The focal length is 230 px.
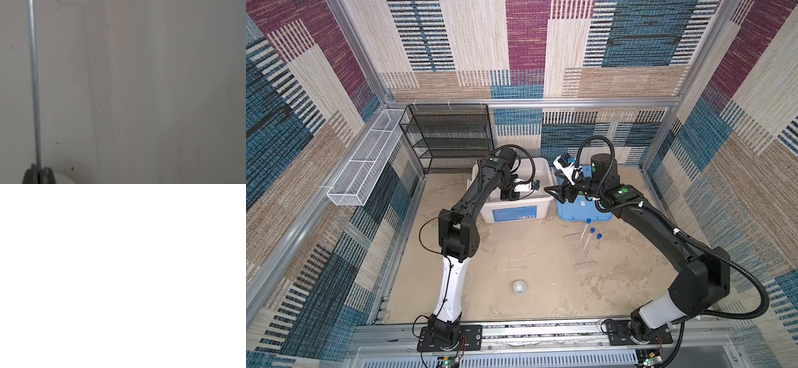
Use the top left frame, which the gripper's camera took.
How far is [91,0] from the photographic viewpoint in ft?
0.622

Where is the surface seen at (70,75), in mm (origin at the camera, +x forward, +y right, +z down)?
(206, -46, -13)

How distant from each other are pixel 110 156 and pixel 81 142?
0.094 ft

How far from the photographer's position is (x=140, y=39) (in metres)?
0.205

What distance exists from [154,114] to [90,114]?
54mm

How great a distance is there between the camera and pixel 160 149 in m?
0.234

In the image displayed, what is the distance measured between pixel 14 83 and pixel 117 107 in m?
0.096

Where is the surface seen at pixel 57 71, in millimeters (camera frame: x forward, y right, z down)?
(204, -57, -16)

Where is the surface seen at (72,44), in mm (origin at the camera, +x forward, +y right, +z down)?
(198, -43, -38)

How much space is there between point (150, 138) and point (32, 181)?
158 millimetres

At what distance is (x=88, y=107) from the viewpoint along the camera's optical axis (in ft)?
0.708

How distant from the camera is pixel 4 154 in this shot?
0.737ft

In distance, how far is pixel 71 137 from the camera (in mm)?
223

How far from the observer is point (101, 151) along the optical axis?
22.9 cm

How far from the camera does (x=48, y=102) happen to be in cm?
21.1

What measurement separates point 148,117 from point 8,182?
0.153m

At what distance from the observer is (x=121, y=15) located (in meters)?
0.197

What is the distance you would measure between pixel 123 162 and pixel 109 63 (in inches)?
3.39
